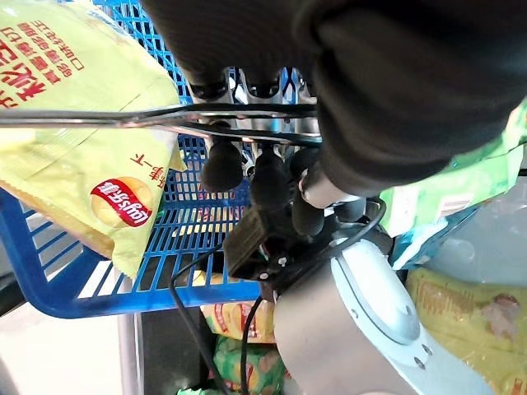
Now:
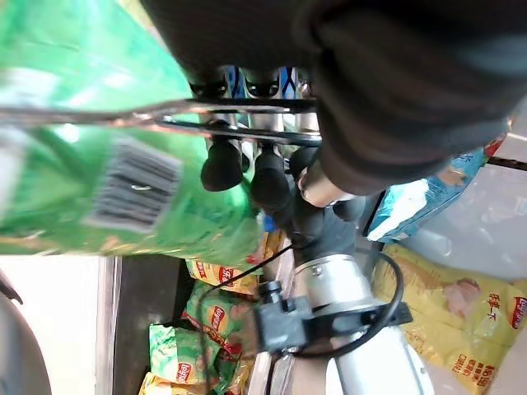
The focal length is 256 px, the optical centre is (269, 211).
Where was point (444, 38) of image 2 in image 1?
on the gripper
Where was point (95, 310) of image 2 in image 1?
[119, 386]
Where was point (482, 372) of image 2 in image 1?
out of view
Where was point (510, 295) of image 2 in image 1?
out of view
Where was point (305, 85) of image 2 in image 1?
on the gripper
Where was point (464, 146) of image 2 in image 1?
on the gripper
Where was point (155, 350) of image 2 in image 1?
out of view
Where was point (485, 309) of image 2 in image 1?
out of view
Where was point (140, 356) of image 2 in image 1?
out of view
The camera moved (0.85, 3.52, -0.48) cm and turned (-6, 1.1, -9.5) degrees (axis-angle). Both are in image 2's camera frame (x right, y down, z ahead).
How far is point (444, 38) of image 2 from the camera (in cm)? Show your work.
Same point in image 1: it moves with the camera, so can't triangulate
Depth by eye ≈ 4.2 cm
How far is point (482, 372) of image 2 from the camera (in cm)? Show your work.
Same point in image 1: out of view, so can't triangulate
Depth by eye ≈ 41.7 cm
